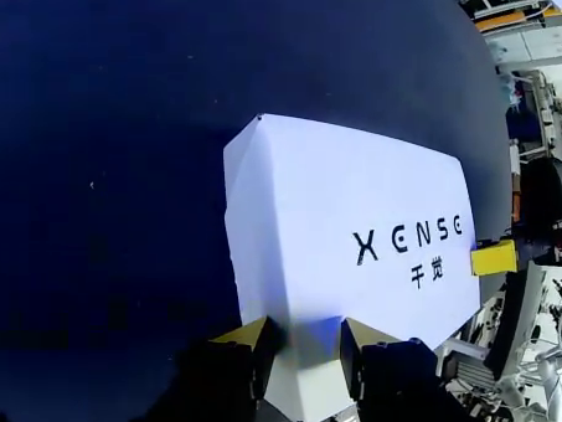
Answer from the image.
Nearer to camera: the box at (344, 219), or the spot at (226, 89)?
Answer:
The box at (344, 219)
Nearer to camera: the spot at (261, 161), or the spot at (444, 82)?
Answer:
The spot at (261, 161)
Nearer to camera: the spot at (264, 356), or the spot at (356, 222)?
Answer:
The spot at (264, 356)
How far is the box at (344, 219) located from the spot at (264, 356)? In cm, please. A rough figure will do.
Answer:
7 centimeters
